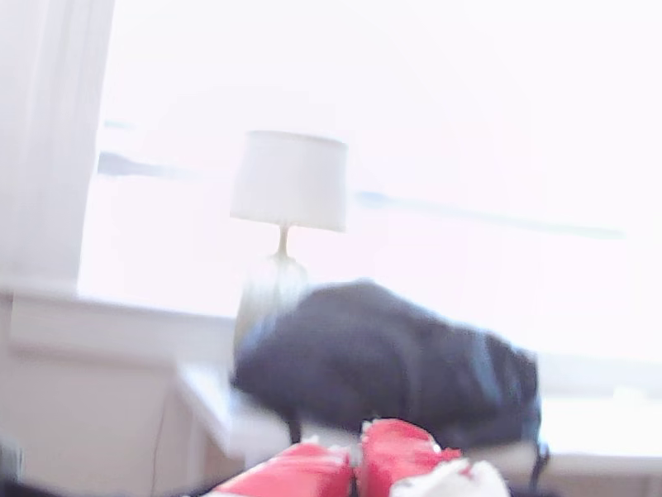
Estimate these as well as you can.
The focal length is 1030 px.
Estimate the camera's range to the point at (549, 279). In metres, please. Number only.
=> 1.293
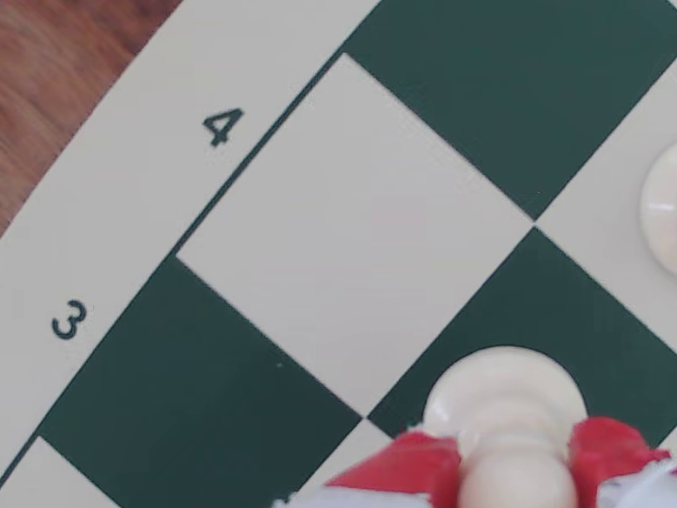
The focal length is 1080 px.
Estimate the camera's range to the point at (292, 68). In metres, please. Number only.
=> 0.150
